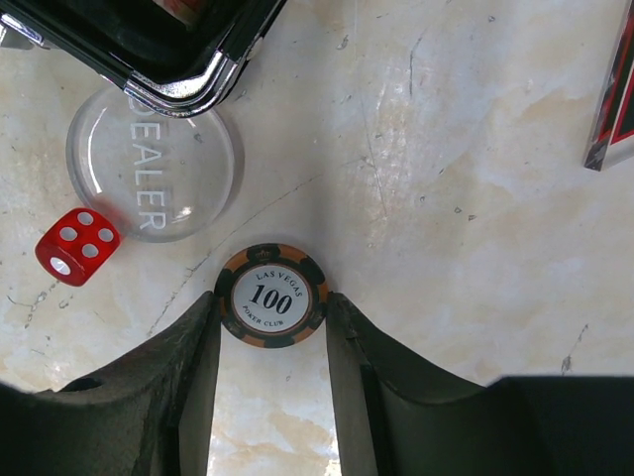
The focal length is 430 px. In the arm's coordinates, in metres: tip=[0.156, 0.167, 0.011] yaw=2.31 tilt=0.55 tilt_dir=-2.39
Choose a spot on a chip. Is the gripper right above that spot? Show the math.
Chip: pixel (272, 282)
Going straight down, the gripper lands at: (278, 300)
Error right in the picture ~ -0.002 m
Error up in the picture ~ 0.007 m
Picture right, in the arm's axes = (cos(yaw), sin(yaw)) = (cos(2.31), sin(2.31)) = (-0.674, 0.739)
Picture up, in the arm's axes = (-sin(yaw), cos(yaw)) = (-0.739, -0.674)
Move = error right * picture right + error up * picture up = -0.002 * (-0.674, 0.739) + 0.007 * (-0.739, -0.674) = (-0.004, -0.006) m
Goal = tip + move = (0.156, 0.167) + (-0.004, -0.006) = (0.152, 0.161) m
Length of the move = sqrt((-0.004)**2 + (-0.006)**2) = 0.007 m
Lined up (within 0.02 m)? 0.007 < 0.02, so yes
